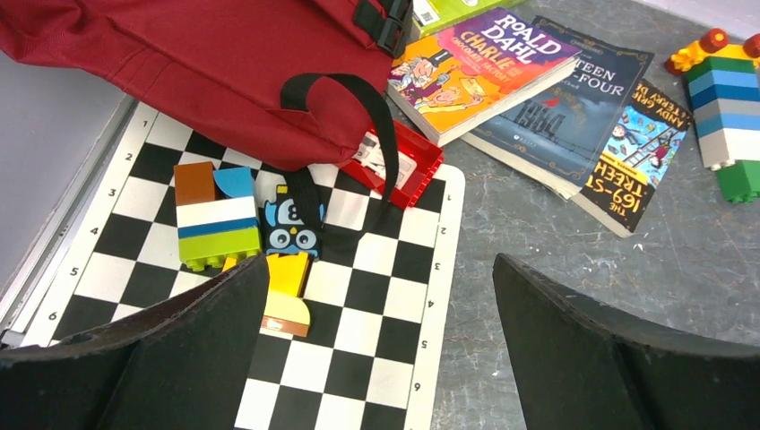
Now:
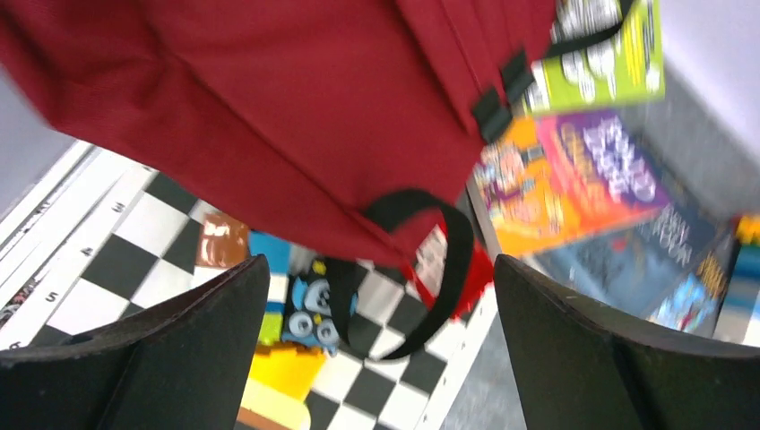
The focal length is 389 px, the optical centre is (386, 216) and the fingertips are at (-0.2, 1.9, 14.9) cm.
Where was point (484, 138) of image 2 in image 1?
[381, 47]
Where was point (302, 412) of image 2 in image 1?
[302, 308]
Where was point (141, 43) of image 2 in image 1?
out of view
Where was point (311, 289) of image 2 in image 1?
[280, 208]
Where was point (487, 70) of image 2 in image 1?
out of view
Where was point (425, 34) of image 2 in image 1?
out of view
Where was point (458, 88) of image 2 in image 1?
[335, 6]
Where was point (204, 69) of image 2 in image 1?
[122, 18]
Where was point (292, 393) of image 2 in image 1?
[287, 289]
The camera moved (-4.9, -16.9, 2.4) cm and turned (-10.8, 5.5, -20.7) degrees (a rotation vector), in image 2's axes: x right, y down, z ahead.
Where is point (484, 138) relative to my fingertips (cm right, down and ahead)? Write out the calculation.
Same point in image 1: (381, 47)
Lens distortion: small
Corrected for the turn = (381, 47) rotated by (10.8, -5.5, 20.7) degrees = (422, -44)
Shift in y = -44 - 138 = -182 px
Pixels from centre = -44 - 216 = -260 px
Depth = (focal length * move down - pixels from centre * move ahead) / shift = (389 * (-16.9) - (-260) * 2.4) / (-182) = (-6574.1 - (-624)) / (-182) = -5950.1 / (-182) = 32.7 cm
Right of the camera = (x - centre x) * depth / focal length = (484 - 386) * 32.7 / 389 = 8.2 cm
Down from the camera = (y - centre y) * depth / focal length = (138 - 216) * 32.7 / 389 = -6.6 cm
Offset = (right, down, depth) - fingertips = (8.2, -6.6, 32.7) - (-0.2, 1.9, 14.9) = (8.4, -8.5, 17.8) cm
Between the fingers? no
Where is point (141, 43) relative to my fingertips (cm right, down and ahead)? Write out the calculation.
Same point in image 1: out of view, so can't triangulate
Depth ≈ 16.6 cm
Right of the camera ≈ -10.6 cm
Down from the camera ≈ -7.5 cm
Offset = (right, down, depth) - fingertips = (-10.6, -7.5, 16.6) - (-0.2, 1.9, 14.9) = (-10.4, -9.4, 1.7) cm
Between the fingers? no
